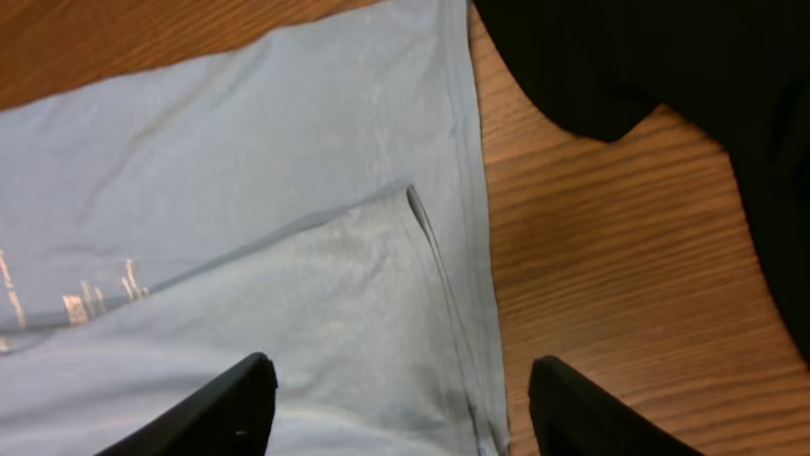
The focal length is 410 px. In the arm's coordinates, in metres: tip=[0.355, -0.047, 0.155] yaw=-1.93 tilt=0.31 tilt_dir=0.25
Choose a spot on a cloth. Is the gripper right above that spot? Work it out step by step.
Cloth: pixel (255, 228)
Where the gripper would land: (451, 237)
Offset right in the image ≈ -0.133 m
Offset up in the image ≈ 0.000 m
Image right, in the arm's axes = (cos(yaw), sin(yaw)) = (cos(-1.93), sin(-1.93)) = (-0.352, -0.936)
Image up, in the arm's axes = (-sin(yaw), cos(yaw)) = (0.936, -0.352)
Move = offset right · image right + offset up · image up = -0.133 · (-0.352, -0.936) + 0.000 · (0.936, -0.352) = (0.047, 0.124) m
Goal = tip + move = (0.355, -0.047) + (0.047, 0.124) = (0.402, 0.077) m
Length of the move = √(0.047² + 0.124²) = 0.133 m
Lined up (within 0.02 m)? 0.133 ≥ 0.02, so no
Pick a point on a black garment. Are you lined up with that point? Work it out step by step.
Black garment: pixel (658, 63)
Where the gripper would land: (451, 237)
Offset right in the image ≈ 0.104 m
Offset up in the image ≈ 0.097 m
Image right, in the arm's axes = (cos(yaw), sin(yaw)) = (cos(-1.93), sin(-1.93)) = (-0.352, -0.936)
Image up, in the arm's axes = (-sin(yaw), cos(yaw)) = (0.936, -0.352)
Move = offset right · image right + offset up · image up = 0.104 · (-0.352, -0.936) + 0.097 · (0.936, -0.352) = (0.054, -0.131) m
Goal = tip + move = (0.355, -0.047) + (0.054, -0.131) = (0.409, -0.178) m
Length of the move = √(0.054² + (-0.131)²) = 0.142 m
Lined up (within 0.02 m)? 0.142 ≥ 0.02, so no
